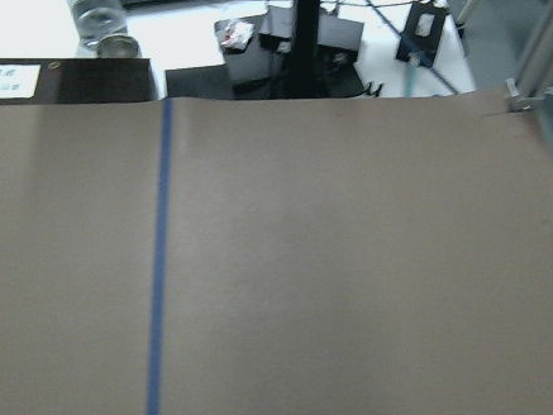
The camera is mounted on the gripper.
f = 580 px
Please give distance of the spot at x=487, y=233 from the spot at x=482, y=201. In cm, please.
3.6

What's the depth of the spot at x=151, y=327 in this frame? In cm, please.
50.0

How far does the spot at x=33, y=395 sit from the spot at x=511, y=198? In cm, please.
46.3

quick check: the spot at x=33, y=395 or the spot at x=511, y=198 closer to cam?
spot at x=33, y=395

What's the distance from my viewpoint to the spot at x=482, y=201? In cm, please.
57.3

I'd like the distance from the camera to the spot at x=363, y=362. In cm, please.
48.8

